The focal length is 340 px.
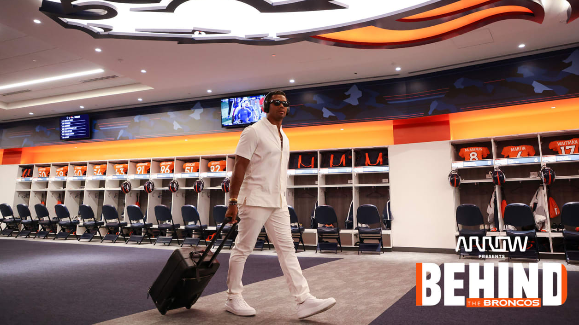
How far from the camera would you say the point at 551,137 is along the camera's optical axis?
613cm

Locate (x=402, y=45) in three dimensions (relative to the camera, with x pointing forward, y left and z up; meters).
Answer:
(5.49, -1.82, 1.89)

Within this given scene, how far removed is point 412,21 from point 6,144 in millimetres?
12699

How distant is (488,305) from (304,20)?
4.37 meters

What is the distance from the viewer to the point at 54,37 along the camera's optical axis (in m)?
5.55

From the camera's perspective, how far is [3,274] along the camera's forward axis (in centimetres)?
357

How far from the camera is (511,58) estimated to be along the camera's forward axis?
6.06 meters

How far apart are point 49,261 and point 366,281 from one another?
423 centimetres

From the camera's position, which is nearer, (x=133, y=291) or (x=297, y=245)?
(x=133, y=291)

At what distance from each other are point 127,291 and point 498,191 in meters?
5.94

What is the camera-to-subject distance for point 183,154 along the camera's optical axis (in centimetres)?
964

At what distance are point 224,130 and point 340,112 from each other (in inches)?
111

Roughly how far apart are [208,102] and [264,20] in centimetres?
379

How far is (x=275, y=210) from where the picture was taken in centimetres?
217

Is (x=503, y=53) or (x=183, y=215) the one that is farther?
(x=183, y=215)

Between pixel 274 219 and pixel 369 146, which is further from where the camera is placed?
pixel 369 146

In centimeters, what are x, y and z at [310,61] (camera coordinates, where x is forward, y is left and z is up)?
(625, -39, 186)

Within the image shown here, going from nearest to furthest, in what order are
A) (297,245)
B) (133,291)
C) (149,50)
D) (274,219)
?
(274,219)
(133,291)
(149,50)
(297,245)

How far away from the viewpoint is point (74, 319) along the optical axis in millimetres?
2035

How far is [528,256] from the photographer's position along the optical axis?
5144 millimetres

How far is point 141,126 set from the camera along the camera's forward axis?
9.14 metres

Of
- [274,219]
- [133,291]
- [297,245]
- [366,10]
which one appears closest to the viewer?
[274,219]

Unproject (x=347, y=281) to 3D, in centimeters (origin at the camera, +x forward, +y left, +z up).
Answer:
(337, -57, -118)
